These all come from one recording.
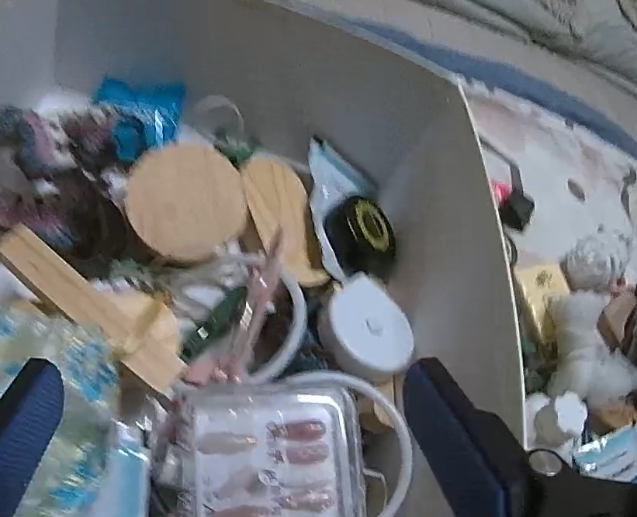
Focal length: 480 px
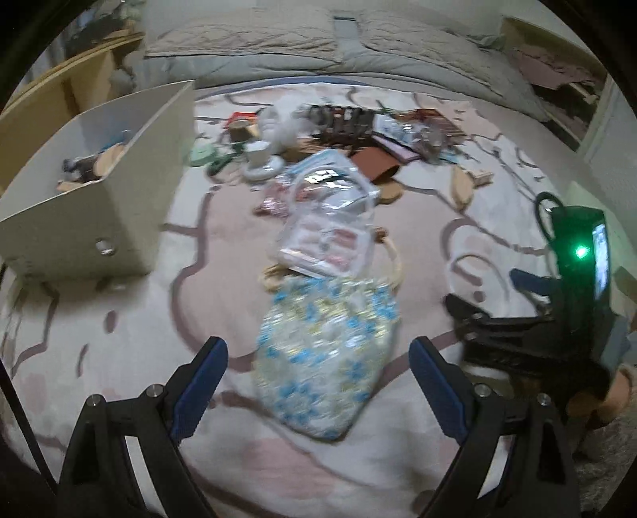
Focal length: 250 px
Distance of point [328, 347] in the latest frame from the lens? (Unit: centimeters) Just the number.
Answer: 14.7
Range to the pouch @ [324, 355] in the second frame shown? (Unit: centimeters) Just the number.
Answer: 14.4
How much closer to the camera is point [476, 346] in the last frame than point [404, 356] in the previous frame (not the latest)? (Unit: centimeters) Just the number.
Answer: 11.0
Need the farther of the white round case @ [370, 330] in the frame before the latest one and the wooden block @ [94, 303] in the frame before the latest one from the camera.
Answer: white round case
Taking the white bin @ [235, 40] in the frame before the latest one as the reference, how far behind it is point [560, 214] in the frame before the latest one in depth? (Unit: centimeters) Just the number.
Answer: 14.7
